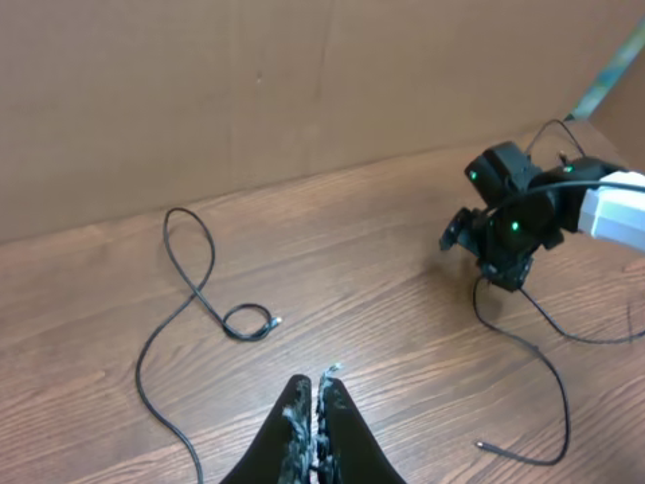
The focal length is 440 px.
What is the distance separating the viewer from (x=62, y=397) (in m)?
0.56

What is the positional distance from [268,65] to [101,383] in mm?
490

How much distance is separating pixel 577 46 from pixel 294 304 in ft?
2.42

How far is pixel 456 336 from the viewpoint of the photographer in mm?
680

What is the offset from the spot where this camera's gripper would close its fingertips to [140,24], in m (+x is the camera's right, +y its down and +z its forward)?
(-0.212, -0.288, 0.413)

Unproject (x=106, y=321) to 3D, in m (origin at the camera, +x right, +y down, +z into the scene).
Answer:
(-0.310, 0.115, 0.624)

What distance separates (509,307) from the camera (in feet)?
2.38

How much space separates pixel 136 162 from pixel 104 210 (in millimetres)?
113

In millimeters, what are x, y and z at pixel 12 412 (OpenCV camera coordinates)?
(-389, 213, 542)

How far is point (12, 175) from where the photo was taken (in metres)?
0.59

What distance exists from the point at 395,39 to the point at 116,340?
0.60 m

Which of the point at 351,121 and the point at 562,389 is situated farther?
the point at 351,121

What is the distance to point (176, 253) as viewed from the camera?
27.78 inches

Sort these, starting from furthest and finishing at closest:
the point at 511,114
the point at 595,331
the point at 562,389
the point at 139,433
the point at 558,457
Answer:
the point at 511,114 → the point at 595,331 → the point at 562,389 → the point at 558,457 → the point at 139,433

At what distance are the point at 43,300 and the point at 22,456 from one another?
212 mm

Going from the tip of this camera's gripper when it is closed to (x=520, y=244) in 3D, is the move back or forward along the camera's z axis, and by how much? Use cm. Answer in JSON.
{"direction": "forward", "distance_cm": 44.7}

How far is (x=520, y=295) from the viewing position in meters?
0.74

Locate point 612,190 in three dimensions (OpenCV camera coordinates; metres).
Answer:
(0.284, -0.051, 0.426)

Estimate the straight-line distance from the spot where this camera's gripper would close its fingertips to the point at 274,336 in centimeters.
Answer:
56.2

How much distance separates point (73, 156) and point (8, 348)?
276mm

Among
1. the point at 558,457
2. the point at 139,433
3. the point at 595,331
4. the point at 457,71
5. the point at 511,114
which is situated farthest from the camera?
the point at 511,114

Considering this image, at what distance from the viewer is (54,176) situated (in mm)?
622

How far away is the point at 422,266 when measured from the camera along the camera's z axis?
75.0 centimetres

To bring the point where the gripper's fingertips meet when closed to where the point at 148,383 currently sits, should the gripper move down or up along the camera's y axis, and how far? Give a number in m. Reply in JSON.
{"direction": "down", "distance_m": 0.156}

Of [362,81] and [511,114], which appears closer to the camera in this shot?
[362,81]

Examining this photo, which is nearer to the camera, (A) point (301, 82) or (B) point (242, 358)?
(B) point (242, 358)

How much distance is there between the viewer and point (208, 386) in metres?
0.59
